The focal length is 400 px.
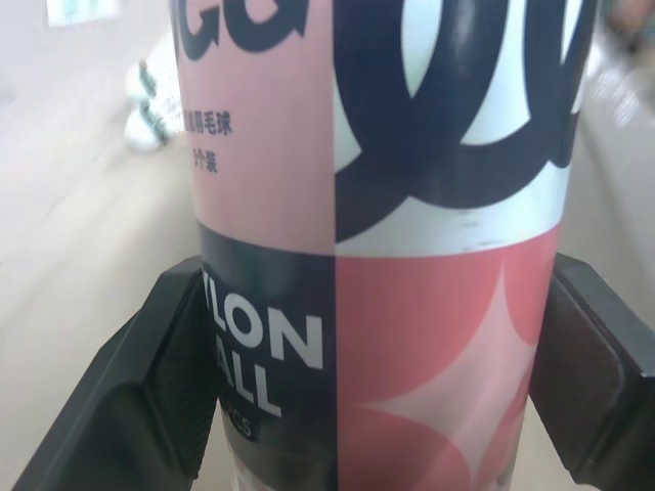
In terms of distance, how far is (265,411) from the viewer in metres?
0.062

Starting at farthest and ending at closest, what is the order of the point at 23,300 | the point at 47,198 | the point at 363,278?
the point at 47,198 > the point at 23,300 > the point at 363,278

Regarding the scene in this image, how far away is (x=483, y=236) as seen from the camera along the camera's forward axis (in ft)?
0.169

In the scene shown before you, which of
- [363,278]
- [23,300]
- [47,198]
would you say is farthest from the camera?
[47,198]

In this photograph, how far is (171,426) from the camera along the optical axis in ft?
0.202

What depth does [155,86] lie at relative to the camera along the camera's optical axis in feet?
1.014

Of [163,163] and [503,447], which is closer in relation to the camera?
[503,447]

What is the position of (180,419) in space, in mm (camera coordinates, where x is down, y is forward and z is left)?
(29, 64, 25)

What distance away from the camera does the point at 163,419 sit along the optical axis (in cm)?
6.0

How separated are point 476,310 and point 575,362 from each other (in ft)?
0.078

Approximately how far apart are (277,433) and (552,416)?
0.156 feet

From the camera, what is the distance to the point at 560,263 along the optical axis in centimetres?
7.0

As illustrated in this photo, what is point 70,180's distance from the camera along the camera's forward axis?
0.276 metres

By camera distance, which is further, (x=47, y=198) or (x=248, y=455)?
(x=47, y=198)

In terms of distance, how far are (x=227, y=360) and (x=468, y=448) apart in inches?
1.56

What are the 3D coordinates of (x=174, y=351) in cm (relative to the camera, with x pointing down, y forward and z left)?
(1.7, 6.3, 2.5)

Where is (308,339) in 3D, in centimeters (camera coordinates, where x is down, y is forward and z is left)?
(1.3, 5.5, 0.3)

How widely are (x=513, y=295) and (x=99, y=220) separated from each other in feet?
0.836

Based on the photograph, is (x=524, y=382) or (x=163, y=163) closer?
(x=524, y=382)

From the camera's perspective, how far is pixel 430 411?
0.185 ft

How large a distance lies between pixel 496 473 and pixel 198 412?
0.052m

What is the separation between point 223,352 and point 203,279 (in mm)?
14

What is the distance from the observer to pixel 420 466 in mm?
59
